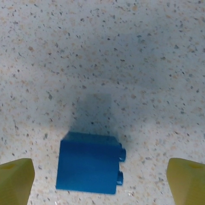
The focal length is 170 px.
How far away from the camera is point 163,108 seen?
0.457 ft

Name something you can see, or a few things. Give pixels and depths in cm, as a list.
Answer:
- blue block (88, 164): 10.3 cm

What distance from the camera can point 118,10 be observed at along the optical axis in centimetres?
13.8

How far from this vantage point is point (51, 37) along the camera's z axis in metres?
0.135

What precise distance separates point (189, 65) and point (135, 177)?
10.3cm

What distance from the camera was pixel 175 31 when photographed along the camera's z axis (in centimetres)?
14.1

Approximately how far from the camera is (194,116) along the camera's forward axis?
0.461 ft

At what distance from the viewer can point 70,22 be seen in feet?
0.446

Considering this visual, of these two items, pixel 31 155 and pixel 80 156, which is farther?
pixel 31 155

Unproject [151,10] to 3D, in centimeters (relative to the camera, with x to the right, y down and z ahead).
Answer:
(4.1, -7.6, 14.0)

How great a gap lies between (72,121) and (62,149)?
0.114 feet

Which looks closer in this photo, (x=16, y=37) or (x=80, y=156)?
(x=80, y=156)

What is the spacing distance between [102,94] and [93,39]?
0.148ft

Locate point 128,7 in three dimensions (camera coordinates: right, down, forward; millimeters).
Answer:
(22, -79, 139)

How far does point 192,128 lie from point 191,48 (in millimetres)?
67

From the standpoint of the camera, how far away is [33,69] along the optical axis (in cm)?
13.4

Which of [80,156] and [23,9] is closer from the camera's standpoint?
[80,156]

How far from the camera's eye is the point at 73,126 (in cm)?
13.5
